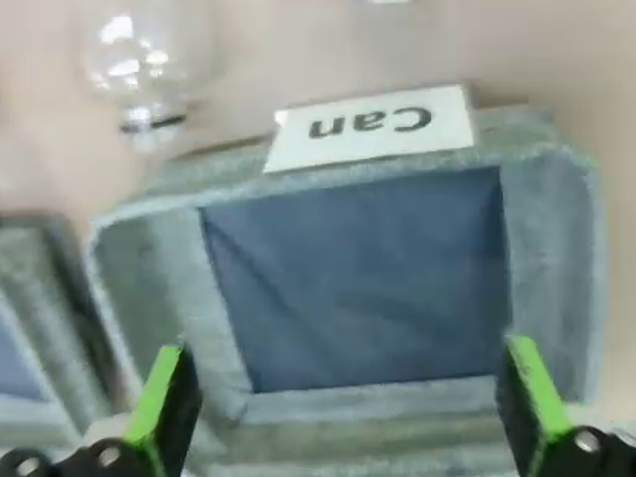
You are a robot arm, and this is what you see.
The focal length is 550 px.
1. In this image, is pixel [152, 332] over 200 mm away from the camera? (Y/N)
Y
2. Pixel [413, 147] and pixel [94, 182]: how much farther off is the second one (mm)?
123 mm
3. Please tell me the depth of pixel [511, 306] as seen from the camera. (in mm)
361 mm
